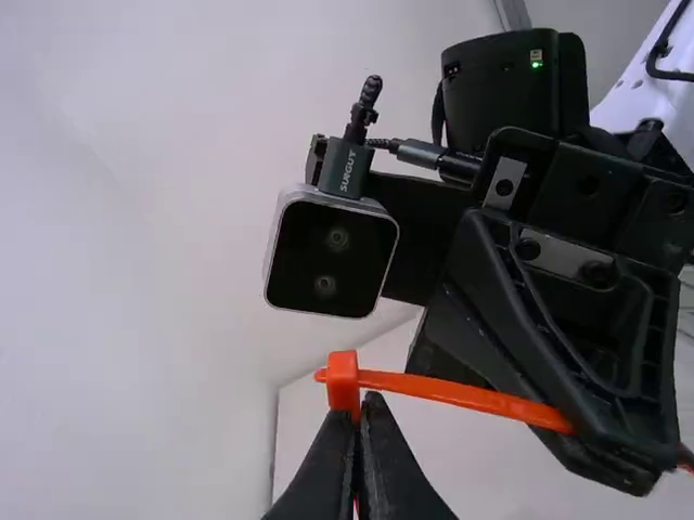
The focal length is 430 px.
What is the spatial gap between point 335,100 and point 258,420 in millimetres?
657

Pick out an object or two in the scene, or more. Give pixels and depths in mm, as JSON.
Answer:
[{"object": "strap", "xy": [466, 400], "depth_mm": 84}]

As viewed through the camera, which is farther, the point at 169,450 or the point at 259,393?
the point at 259,393

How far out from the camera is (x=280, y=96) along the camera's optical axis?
806 millimetres

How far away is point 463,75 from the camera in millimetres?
208

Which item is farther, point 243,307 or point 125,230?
point 243,307

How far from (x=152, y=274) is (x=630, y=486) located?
83.0cm

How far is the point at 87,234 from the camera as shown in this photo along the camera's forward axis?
2.188 feet

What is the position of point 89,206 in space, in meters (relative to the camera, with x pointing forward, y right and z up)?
(0.714, -0.454, 0.098)

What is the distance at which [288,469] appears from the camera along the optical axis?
2.468 ft

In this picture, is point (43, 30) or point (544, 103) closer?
point (544, 103)

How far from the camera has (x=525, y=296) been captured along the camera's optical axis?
0.11 metres

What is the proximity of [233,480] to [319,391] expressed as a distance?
0.28m

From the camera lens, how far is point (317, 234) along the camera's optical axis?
144 millimetres

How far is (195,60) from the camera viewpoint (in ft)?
2.51

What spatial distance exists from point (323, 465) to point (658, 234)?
12.3 centimetres

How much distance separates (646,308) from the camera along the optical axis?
0.365ft

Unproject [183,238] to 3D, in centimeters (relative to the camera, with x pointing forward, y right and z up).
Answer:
(87.0, -35.6, 5.2)
